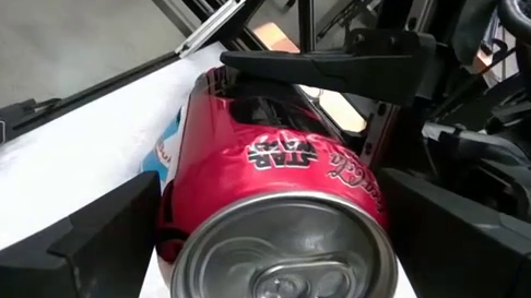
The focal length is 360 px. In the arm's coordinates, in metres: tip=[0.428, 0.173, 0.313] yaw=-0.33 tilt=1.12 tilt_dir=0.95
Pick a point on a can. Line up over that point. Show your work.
Can: at (273, 245)
Where the gripper would land: (268, 193)
Error right in the image ~ -0.009 m
Error up in the image ~ -0.023 m
Image right, in the arm's axes = (cos(yaw), sin(yaw)) = (cos(-0.33), sin(-0.33)) = (0.946, -0.324)
Image up, in the arm's axes = (-sin(yaw), cos(yaw)) = (0.324, 0.946)
Move = error right * image right + error up * image up = -0.009 * (0.946, -0.324) + (-0.023) * (0.324, 0.946) = (-0.016, -0.019) m
Goal = tip + move = (0.428, 0.173) + (-0.016, -0.019) = (0.412, 0.154) m
Distance to move = sqrt((-0.016)**2 + (-0.019)**2) = 0.025 m
Already lined up (within 0.02 m)? 0.025 >= 0.02, so no
